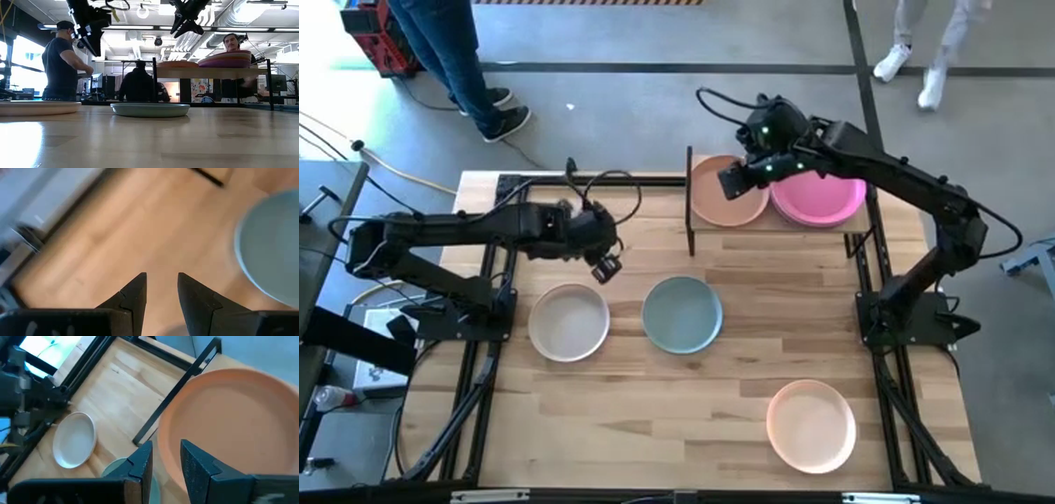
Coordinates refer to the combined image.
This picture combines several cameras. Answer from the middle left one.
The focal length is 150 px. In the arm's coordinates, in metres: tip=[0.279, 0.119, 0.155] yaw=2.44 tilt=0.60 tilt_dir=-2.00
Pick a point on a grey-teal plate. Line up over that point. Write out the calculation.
Grey-teal plate: at (273, 252)
Where the gripper would land: (174, 284)
Gap right in the picture ≈ 0.166 m
Gap up in the picture ≈ 0.050 m
Picture right, in the arm's axes = (cos(yaw), sin(yaw)) = (cos(2.44), sin(2.44)) = (-0.764, 0.645)
Picture up, in the arm's axes = (-sin(yaw), cos(yaw)) = (-0.645, -0.764)
Move = gap right · picture right + gap up · picture up = 0.166 · (-0.764, 0.645) + 0.050 · (-0.645, -0.764) = (-0.159, 0.069) m
Target = tip + move = (0.279, 0.119) + (-0.159, 0.069) = (0.120, 0.188) m
Length of the move = √((-0.159)² + 0.069²) = 0.173 m
Lined up to begin with (within 0.02 m)? 0.173 ≥ 0.02, so no
